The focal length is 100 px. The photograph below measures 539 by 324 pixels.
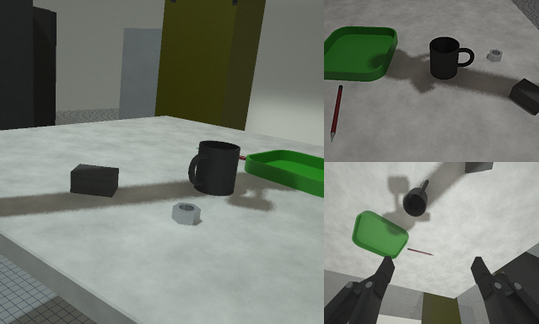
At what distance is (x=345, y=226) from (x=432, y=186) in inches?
15.96

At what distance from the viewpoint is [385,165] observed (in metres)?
0.279

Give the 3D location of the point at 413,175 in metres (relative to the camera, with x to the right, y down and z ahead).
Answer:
(-0.056, -0.207, 0.293)

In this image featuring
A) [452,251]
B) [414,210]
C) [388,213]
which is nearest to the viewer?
[414,210]

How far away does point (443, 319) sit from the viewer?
1.454m

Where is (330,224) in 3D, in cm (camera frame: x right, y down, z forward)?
(-43.1, -7.8, 40.6)

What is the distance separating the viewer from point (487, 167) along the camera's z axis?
0.251m

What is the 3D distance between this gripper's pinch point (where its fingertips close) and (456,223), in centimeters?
32.0

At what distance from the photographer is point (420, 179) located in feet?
0.983

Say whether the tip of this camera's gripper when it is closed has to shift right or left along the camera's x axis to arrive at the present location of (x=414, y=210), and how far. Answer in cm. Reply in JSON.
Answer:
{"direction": "left", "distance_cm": 6.1}

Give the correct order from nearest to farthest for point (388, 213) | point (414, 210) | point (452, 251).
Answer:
1. point (414, 210)
2. point (388, 213)
3. point (452, 251)

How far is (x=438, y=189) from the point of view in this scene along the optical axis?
1.033 ft

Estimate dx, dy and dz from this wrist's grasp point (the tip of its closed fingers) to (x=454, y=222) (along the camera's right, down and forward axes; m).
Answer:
(0.090, -0.102, 0.287)

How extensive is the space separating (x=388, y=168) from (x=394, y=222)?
0.175 meters

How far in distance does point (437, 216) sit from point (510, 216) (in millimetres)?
280

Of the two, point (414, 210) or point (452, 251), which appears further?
point (452, 251)

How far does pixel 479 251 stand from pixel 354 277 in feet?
7.879

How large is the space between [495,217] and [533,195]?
12.3cm

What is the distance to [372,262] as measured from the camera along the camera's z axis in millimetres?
557

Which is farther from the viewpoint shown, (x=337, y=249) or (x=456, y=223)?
(x=337, y=249)

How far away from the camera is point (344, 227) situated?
41.2 cm

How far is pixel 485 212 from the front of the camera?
36.1 cm

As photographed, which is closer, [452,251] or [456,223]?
[456,223]

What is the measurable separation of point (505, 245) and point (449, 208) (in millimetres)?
338

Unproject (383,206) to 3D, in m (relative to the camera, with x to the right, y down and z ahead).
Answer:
(-0.178, -0.136, 0.353)

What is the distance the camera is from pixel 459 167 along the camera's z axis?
0.279 meters
